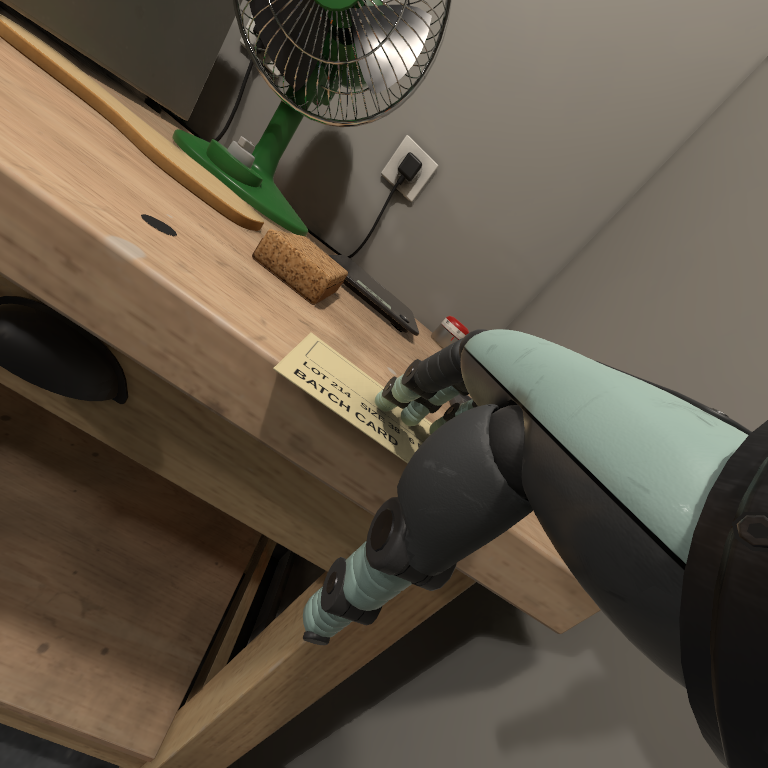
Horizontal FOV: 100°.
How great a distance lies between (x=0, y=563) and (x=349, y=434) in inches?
27.08

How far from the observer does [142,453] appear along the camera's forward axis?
0.255 meters

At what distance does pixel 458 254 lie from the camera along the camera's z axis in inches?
28.21

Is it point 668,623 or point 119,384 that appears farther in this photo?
point 119,384

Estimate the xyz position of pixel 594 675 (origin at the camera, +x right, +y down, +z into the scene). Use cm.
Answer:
(16.2, 22.4, 24.8)

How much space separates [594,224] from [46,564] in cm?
118.8

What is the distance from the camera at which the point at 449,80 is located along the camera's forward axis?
0.606 meters

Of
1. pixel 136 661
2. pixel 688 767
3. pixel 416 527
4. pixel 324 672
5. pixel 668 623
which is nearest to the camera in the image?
pixel 668 623

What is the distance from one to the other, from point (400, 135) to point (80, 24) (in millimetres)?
474

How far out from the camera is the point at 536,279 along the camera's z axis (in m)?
0.731

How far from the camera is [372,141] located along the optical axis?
0.645 meters

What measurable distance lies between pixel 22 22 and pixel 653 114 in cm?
96.6

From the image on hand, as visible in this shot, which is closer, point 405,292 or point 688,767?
point 688,767

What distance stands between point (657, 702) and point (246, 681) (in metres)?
0.392

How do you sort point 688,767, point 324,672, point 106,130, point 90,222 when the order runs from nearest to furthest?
1. point 90,222
2. point 688,767
3. point 106,130
4. point 324,672

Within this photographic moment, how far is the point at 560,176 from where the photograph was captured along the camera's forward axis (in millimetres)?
657

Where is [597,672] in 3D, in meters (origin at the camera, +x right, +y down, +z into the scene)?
(0.164, 0.221, 0.247)

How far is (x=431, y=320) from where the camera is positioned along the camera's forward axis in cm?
77.2

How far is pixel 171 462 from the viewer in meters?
0.257

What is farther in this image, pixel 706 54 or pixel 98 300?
pixel 706 54

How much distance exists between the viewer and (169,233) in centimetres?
19.3

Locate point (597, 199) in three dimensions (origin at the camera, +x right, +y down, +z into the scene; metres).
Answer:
(0.443, -0.383, 0.670)

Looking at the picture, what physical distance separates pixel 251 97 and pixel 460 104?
0.404 meters
